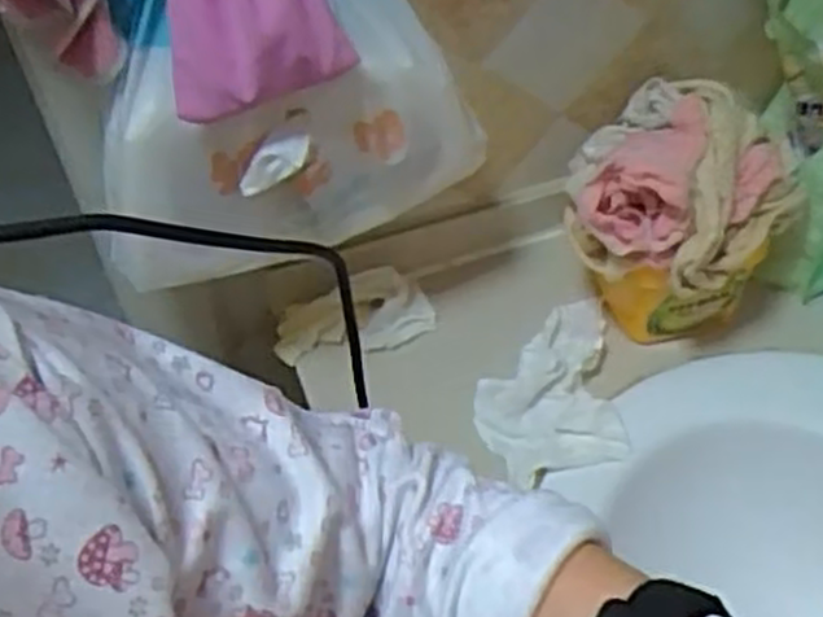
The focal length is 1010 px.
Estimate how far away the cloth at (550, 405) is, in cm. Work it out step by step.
Edge pixels: (557, 307), (607, 461)
Physical size ~ 12.9 cm
Size in the image = sqrt((607 - 557)**2 + (461 - 307)**2) = 162 px
Distance from the camera = focal length * physical size / size in the image = 1010 * 12.9 / 162 = 80.4 cm
